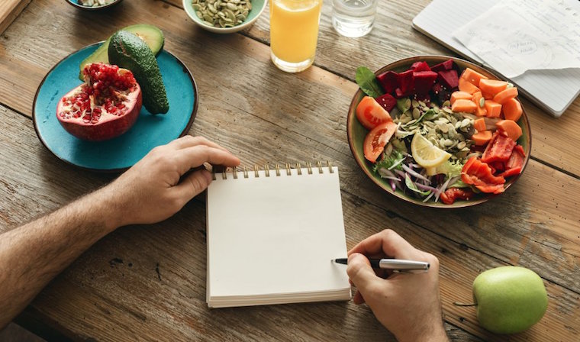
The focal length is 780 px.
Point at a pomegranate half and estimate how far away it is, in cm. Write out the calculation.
Pixel: (101, 104)
Opposite edges: (65, 129), (135, 80)
Apparent size = sqrt((135 - 65)^2 + (129 - 80)^2) = 85 px
True size: about 10.9 cm
Depth = focal length * true size / apparent size = 780 * 10.9 / 85 = 100.0 cm
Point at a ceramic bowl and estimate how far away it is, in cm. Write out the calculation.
Pixel: (362, 132)
Opposite edges: (346, 124), (530, 147)
Apparent size = sqrt((530 - 346)^2 + (147 - 124)^2) = 185 px
True size: about 24.1 cm
Depth = focal length * true size / apparent size = 780 * 24.1 / 185 = 101.6 cm
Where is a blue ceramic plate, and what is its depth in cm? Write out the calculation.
Pixel: (127, 141)
Opposite edges: (35, 124), (197, 108)
Apparent size = sqrt((197 - 35)^2 + (124 - 108)^2) = 163 px
True size: about 21.6 cm
Depth = focal length * true size / apparent size = 780 * 21.6 / 163 = 103.4 cm
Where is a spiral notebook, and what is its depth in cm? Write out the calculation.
Pixel: (275, 237)
Opposite edges: (210, 307), (336, 168)
Apparent size = sqrt((336 - 210)^2 + (307 - 168)^2) = 188 px
True size: about 23.0 cm
Depth = focal length * true size / apparent size = 780 * 23.0 / 188 = 95.4 cm
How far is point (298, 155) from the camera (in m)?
1.046
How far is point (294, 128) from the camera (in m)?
1.071
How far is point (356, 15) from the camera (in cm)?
114.5
